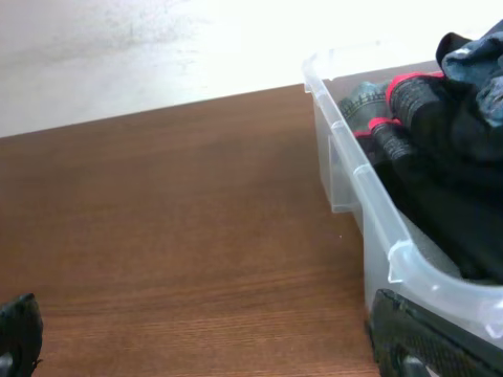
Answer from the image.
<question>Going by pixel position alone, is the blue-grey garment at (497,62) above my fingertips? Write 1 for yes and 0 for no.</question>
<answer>1.</answer>
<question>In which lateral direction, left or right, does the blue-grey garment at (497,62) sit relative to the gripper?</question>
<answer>Easy: right.</answer>
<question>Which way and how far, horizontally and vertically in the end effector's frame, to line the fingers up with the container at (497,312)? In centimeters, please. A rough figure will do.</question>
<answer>The in-plane displacement from the gripper axis to the container at (497,312) amounts to 10 centimeters right and 2 centimeters down.</answer>
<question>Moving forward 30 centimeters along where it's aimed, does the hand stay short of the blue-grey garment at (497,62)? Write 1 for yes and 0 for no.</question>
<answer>0</answer>
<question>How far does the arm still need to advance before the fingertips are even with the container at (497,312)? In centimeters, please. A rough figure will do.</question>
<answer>Roughly 2 centimeters.</answer>
